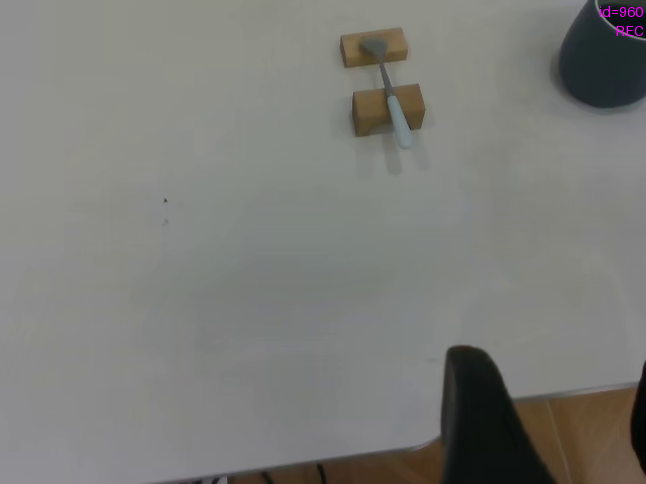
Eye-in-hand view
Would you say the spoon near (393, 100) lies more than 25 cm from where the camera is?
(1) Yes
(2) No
1
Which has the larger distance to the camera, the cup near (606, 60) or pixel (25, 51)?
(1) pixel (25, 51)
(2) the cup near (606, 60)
1
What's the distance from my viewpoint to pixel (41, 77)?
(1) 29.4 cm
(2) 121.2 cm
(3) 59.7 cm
3
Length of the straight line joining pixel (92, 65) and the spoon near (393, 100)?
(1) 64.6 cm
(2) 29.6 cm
2
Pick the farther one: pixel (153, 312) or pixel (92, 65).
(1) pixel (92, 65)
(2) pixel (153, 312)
1
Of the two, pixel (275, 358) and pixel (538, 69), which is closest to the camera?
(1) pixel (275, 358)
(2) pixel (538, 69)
1
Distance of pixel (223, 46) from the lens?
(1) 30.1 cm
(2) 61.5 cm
2
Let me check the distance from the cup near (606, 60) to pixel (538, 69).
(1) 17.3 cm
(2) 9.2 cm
2
